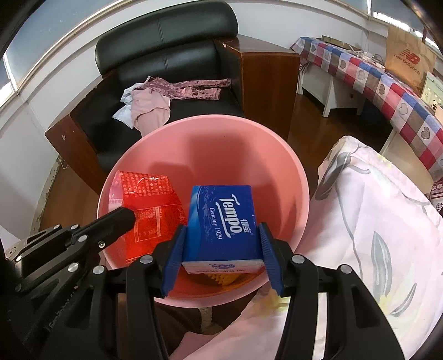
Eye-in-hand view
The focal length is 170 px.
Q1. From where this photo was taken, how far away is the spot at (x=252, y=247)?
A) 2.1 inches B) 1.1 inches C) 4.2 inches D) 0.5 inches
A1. C

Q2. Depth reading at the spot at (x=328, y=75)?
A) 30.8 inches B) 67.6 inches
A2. A

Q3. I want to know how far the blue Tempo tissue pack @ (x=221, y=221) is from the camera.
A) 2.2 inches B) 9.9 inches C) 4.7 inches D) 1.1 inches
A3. C

